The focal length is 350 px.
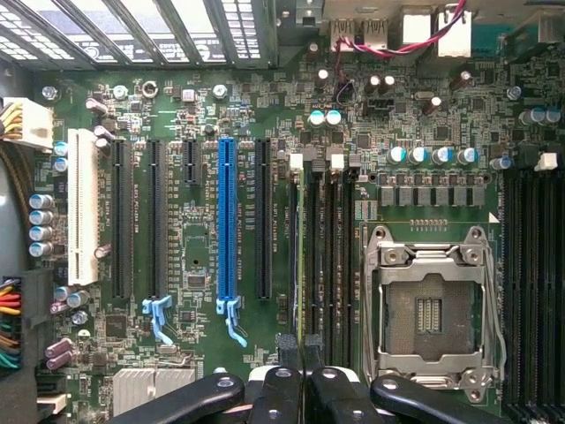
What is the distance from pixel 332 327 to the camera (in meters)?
0.201

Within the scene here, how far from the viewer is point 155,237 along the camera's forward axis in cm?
19.9

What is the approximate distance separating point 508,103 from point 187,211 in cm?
20.0

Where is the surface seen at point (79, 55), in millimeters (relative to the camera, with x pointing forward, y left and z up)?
(186, 110, 87)

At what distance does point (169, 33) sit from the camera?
16.6 centimetres

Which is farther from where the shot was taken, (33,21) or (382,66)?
(382,66)

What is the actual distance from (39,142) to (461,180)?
0.795 ft

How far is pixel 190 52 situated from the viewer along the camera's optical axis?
0.184 meters

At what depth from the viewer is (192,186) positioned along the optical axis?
0.204 metres

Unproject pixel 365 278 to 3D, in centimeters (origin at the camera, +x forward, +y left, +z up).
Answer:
(20.1, -4.8, -3.6)

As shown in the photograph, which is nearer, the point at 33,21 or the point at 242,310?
the point at 33,21

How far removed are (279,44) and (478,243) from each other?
16.4 cm

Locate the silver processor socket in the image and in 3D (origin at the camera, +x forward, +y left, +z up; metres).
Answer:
(433, 305), at (0.201, -0.088, -0.052)

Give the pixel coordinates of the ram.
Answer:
(300,257)

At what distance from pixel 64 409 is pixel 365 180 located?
225 mm

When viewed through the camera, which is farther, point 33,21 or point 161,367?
point 161,367

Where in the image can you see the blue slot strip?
[228, 221]

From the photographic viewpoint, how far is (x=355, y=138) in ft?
0.667

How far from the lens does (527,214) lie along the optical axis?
0.655 feet

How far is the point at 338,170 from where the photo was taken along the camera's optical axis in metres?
0.186
